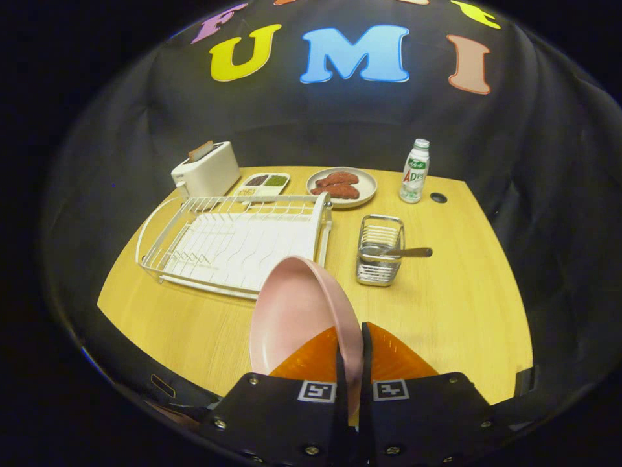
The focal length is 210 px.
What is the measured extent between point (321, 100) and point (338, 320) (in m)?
0.704

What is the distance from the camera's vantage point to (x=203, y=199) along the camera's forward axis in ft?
1.841

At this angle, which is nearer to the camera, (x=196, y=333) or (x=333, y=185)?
(x=196, y=333)

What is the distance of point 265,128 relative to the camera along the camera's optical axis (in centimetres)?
67.7

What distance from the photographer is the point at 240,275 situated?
1.306ft

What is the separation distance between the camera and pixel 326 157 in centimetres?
70.9

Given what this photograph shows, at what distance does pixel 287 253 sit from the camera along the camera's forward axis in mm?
426

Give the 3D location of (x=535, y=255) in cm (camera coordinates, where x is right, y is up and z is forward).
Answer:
(72.7, -7.5, 39.7)

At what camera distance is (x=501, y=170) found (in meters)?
0.511

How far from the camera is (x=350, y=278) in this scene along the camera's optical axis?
358 mm

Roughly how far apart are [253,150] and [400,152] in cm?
54.4

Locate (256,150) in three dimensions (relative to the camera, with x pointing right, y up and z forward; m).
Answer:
(-0.228, 0.365, 0.757)

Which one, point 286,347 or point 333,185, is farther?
point 333,185

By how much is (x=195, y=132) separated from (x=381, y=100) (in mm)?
750

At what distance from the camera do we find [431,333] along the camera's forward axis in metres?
0.247

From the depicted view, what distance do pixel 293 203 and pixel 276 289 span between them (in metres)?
0.375

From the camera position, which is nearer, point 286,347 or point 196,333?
point 286,347

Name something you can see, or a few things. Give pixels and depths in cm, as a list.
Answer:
- basket [379,275]: 32.1 cm
- plate [298,311]: 20.8 cm
- table [452,324]: 24.9 cm
- dish rack [238,240]: 48.0 cm
